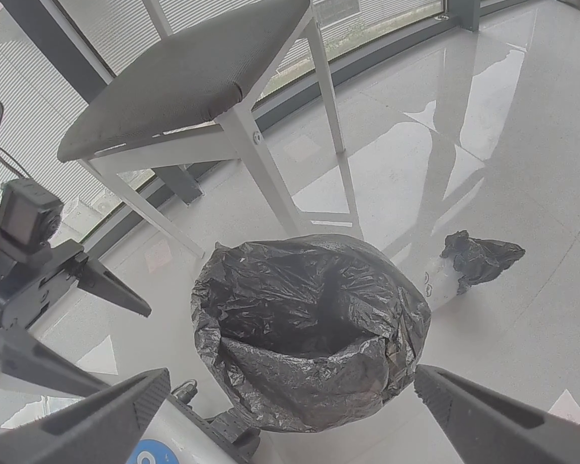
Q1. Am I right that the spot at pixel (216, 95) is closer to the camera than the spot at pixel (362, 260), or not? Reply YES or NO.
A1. YES

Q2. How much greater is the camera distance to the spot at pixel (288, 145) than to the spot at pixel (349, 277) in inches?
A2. 20.8

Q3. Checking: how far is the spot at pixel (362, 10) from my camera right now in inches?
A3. 32.0

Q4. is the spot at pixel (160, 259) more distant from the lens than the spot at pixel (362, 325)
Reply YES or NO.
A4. YES

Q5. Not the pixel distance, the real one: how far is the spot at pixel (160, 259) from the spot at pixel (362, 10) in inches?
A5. 45.9

